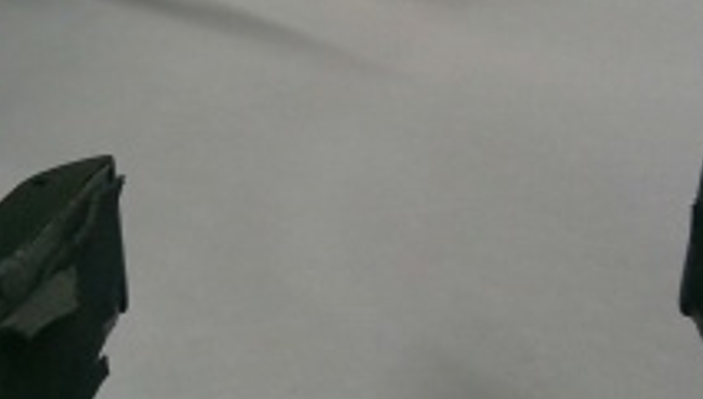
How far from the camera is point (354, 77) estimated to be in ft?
0.654

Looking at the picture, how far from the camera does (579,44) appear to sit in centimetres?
19.7

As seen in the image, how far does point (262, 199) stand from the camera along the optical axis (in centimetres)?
17.8

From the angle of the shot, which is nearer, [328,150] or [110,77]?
[328,150]

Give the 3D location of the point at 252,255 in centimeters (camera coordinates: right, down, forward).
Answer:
(-2.3, 1.3, 16.9)

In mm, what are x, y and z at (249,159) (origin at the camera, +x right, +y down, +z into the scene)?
(-27, -10, 186)

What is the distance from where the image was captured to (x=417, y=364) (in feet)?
0.492

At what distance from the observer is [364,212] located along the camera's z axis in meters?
0.173

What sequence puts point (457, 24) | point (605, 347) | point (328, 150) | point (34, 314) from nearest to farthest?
point (34, 314)
point (605, 347)
point (328, 150)
point (457, 24)

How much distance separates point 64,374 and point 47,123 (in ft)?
0.468

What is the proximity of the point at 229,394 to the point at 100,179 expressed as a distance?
76 millimetres

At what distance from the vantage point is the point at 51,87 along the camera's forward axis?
21.0cm

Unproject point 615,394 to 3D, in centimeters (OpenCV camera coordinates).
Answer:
(5.1, 3.8, 14.2)

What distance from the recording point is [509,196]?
0.171 metres

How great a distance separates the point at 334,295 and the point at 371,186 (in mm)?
31

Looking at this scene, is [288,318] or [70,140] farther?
[70,140]

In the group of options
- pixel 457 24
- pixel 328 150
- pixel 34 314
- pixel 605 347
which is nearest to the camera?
pixel 34 314

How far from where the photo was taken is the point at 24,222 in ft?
0.252

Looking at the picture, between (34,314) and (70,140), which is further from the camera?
(70,140)

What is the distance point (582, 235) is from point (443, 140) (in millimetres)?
42

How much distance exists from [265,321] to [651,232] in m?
0.088

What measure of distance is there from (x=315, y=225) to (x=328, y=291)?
18mm

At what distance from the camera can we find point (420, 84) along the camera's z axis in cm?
19.5
